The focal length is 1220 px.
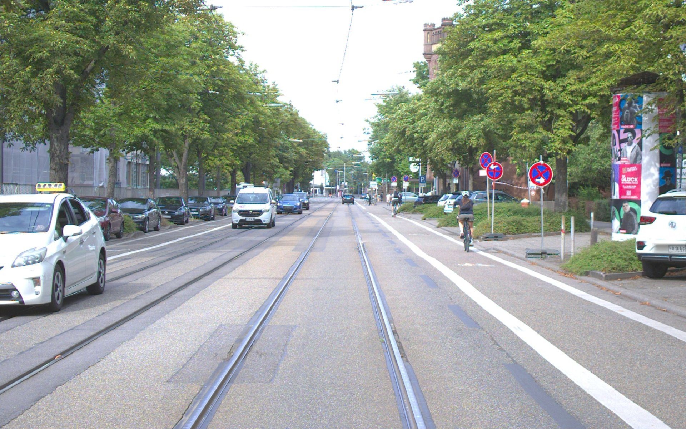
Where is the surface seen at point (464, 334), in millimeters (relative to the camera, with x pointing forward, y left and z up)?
(13393, -1352, -1348)

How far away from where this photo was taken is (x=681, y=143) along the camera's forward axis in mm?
27014

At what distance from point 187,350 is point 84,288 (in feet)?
16.6

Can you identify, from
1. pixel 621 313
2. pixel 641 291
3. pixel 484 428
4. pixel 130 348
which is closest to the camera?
pixel 484 428

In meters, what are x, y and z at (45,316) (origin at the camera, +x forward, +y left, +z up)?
(14.92, 3.60, -1.28)

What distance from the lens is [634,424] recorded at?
8178mm

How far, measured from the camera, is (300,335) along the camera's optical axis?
13.0 metres

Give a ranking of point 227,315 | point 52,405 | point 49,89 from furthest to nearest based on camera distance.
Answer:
point 49,89 > point 227,315 > point 52,405

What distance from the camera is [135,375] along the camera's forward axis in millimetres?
9997

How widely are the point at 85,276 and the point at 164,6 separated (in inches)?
956

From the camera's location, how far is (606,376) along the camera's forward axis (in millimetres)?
10418

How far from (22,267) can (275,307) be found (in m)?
3.30

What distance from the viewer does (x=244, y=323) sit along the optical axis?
558 inches

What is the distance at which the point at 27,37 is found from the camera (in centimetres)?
3355

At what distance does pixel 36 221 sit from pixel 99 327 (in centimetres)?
540

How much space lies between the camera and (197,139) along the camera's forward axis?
67.6m

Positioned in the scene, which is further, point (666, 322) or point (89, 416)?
point (666, 322)

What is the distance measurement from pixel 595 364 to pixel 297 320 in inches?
173

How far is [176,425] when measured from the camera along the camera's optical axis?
7945 millimetres

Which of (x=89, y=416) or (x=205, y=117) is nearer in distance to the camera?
(x=89, y=416)

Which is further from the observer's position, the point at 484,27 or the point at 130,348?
the point at 484,27

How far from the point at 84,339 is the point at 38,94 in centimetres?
2728

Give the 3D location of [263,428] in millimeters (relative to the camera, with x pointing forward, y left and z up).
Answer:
(7847, 495, -1391)
